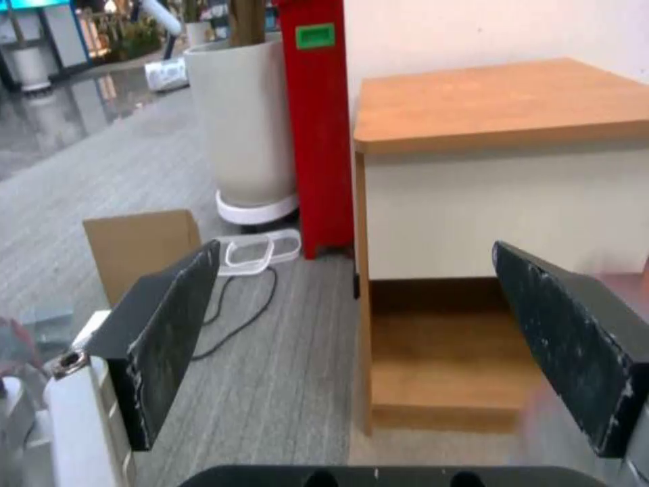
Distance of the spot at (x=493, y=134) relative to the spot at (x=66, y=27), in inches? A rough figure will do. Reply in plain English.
It comes to 243 inches.
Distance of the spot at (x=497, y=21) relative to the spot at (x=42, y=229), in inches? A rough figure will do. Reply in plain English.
It comes to 71 inches.
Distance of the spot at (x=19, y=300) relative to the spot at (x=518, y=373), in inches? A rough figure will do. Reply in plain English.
It comes to 57 inches.
